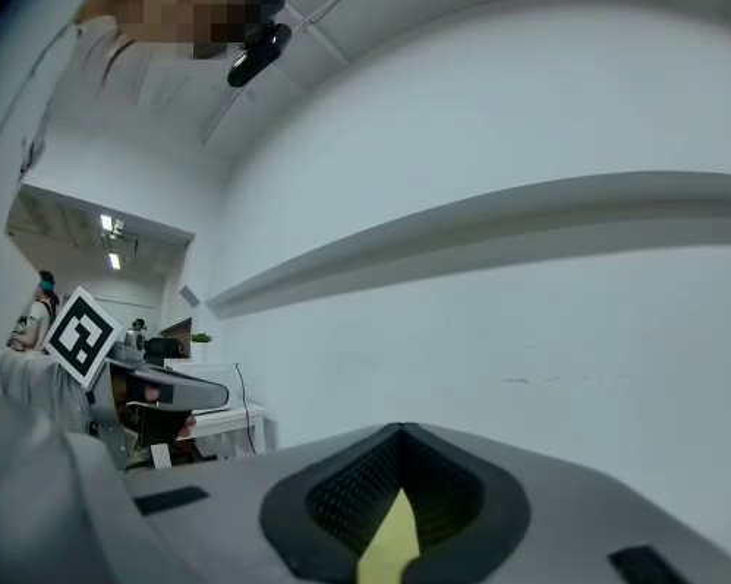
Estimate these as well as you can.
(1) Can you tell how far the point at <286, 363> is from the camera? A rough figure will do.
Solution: 1125 mm
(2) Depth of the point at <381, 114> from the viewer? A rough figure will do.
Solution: 831 mm
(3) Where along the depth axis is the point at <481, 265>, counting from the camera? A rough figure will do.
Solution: 619 mm
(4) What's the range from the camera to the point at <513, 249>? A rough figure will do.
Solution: 564 mm
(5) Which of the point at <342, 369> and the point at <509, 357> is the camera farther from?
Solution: the point at <342, 369>
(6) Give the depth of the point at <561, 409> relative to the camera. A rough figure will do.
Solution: 393 mm
